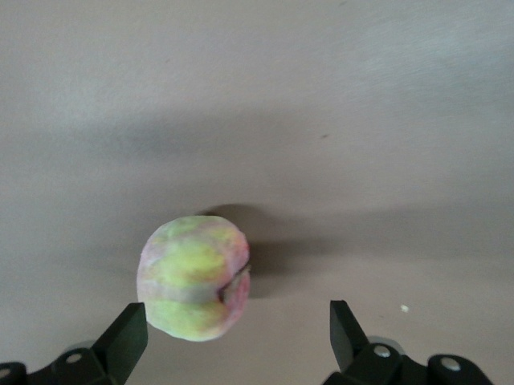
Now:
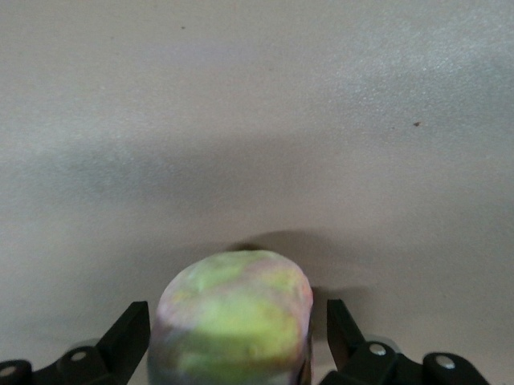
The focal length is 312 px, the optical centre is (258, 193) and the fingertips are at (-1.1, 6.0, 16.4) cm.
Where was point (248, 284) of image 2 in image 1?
[197, 235]
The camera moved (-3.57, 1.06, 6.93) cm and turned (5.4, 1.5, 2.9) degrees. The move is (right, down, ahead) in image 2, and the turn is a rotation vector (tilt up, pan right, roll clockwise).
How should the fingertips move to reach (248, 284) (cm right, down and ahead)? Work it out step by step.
Same point in image 1: (197, 235)
Lens distortion: small
With the camera's turn undone = (197, 235) rotated by (-5.4, -1.5, -2.9) degrees = (190, 269)
Disparity in x = 190 - 248 = -58 px
Pixels from centre = 190 - 258 = -68 px
Depth = (focal length * move right - pixels from centre * move ahead) / disparity = (312 * (-3.57) - (-68) * 6.93) / (-58) = (-1113.84 - (-471.24)) / (-58) = -642.6 / (-58) = 11.1 cm
Right of the camera = (x - centre x) * depth / focal length = (248 - 258) * 11.1 / 312 = -0.4 cm
Down from the camera = (y - centre y) * depth / focal length = (284 - 193) * 11.1 / 312 = 3.2 cm
Offset = (right, down, depth) - fingertips = (-0.4, 3.2, 11.1) - (-1.1, 6.0, 16.4) = (0.7, -2.8, -5.3) cm
Would closing now pinch that exact spot? no
